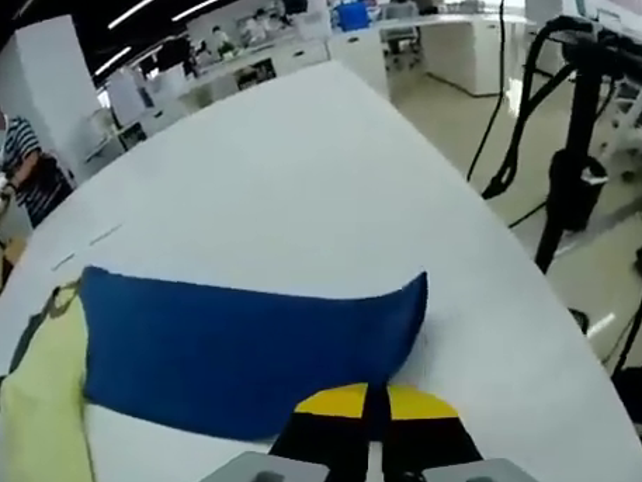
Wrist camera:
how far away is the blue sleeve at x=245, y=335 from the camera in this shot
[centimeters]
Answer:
18.9 cm, roughly.
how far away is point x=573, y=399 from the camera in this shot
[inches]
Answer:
The depth is 3.7 in.
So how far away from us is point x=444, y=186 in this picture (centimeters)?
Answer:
I'd estimate 23.9 cm.
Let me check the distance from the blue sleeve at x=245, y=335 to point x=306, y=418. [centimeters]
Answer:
Roughly 11.8 cm.
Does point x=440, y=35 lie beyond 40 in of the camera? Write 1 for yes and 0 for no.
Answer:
1
